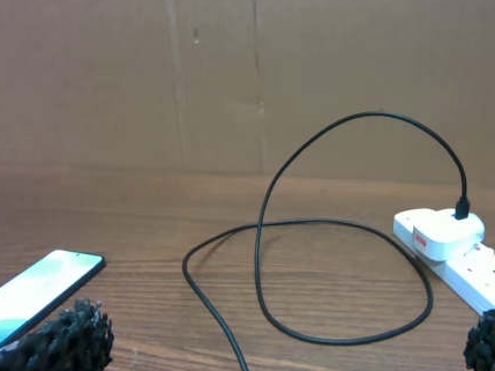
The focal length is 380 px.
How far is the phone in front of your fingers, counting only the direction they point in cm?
20.3 cm
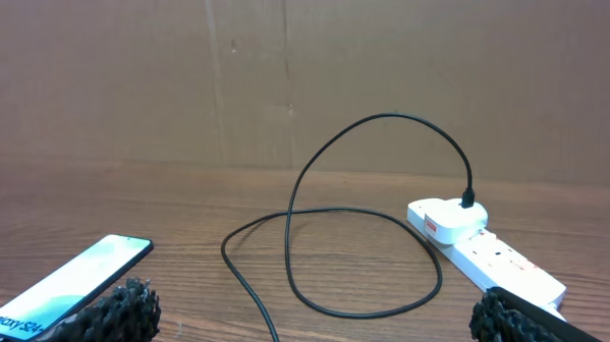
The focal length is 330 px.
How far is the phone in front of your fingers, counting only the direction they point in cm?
20.4 cm
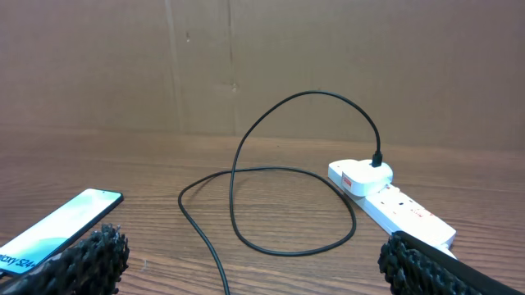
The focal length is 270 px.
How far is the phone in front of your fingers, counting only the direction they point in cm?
20.4 cm
